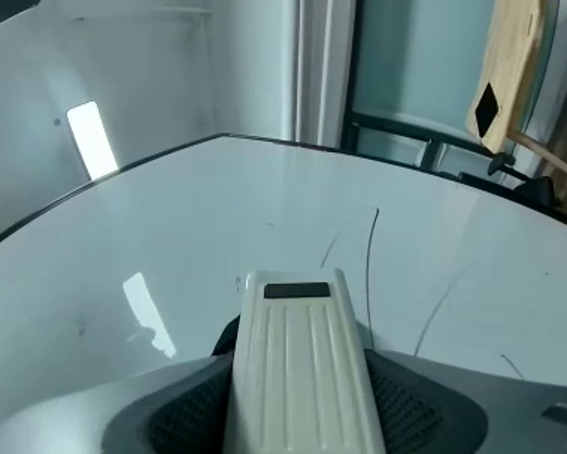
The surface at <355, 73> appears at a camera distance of 199.1 centimeters.
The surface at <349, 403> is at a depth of 6.0 centimeters.
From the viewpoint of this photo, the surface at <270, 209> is 24.2 centimeters away.
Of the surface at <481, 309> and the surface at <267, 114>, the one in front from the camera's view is the surface at <481, 309>.
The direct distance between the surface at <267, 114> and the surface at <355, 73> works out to 97.5 centimeters.
